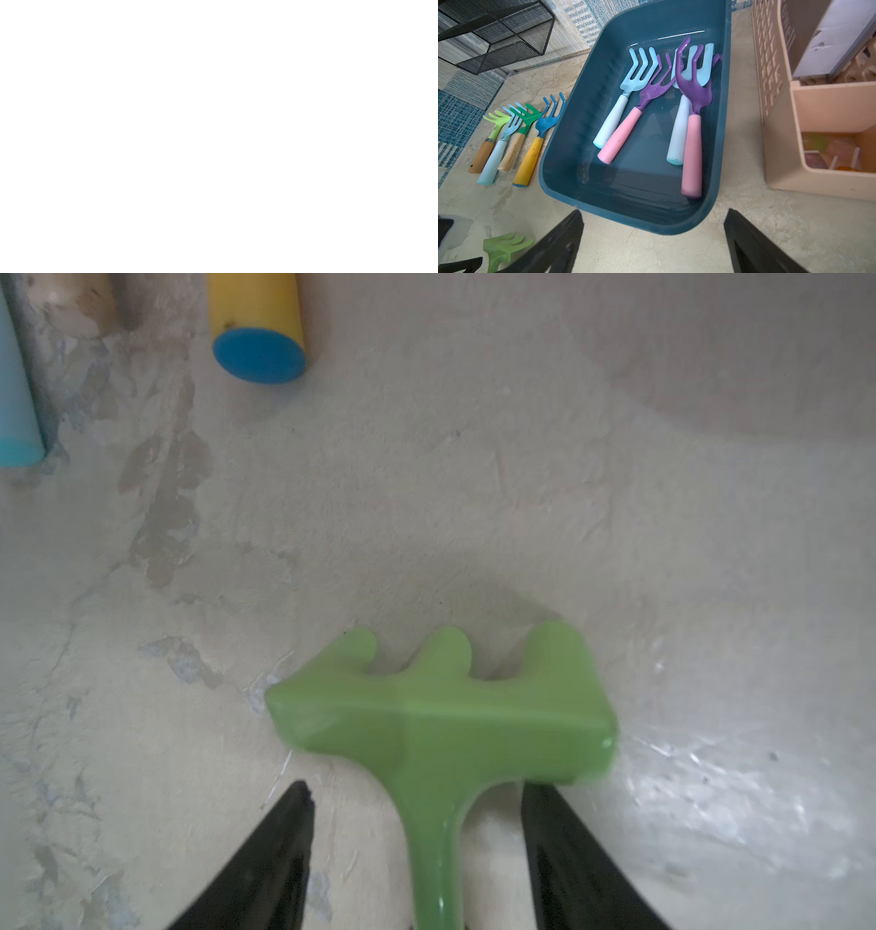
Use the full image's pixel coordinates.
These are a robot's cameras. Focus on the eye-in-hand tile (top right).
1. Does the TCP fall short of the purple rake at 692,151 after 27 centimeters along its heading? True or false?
false
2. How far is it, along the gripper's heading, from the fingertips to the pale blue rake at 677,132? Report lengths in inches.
5.6 inches.
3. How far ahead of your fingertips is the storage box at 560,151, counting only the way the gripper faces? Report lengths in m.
About 0.147 meters.
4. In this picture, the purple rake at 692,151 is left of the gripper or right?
The purple rake at 692,151? right.
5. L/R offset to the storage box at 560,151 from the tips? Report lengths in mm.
Close to 152 millimeters to the left.
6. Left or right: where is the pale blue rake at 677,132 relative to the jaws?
From what I can see, right.
